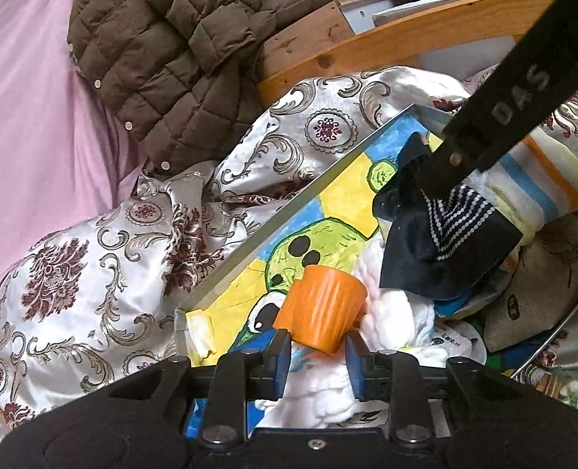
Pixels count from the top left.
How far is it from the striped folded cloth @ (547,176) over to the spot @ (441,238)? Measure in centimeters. 9.3 cm
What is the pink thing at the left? It is a piece of hanging pink fabric, possibly a curtain.
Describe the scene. A box with a colorful cartoon-printed interior sits on patterned bedding, holding bunched cloth items and an orange object. Black gripper parts show at the edges of the view. A brown quilted item and a wooden frame are in the background.
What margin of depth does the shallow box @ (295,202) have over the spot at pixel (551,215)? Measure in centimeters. 20.5 cm
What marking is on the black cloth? It has a patch of thin white stripes or zigzag lines.
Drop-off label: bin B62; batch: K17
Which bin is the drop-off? Bin B62
